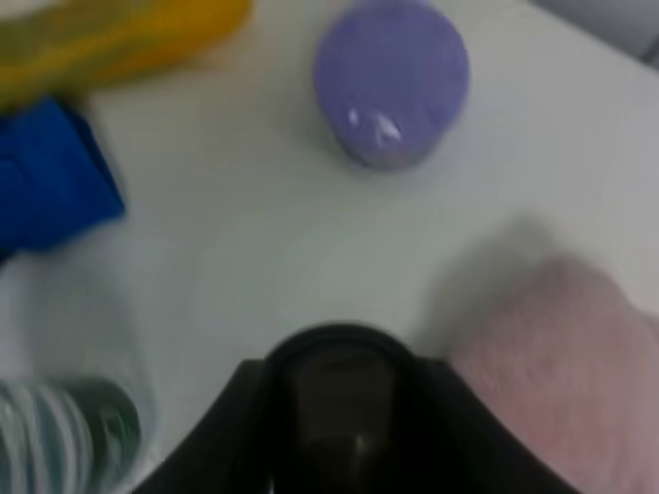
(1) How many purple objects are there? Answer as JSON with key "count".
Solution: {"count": 1}
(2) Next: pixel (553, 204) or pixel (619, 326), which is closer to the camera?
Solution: Pixel (619, 326).
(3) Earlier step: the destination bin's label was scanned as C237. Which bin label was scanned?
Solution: The scanned bin label was C237.
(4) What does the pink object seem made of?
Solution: It seems to be made of soft, fuzzy fabric.
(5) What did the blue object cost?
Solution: I can't tell its price from the photo.
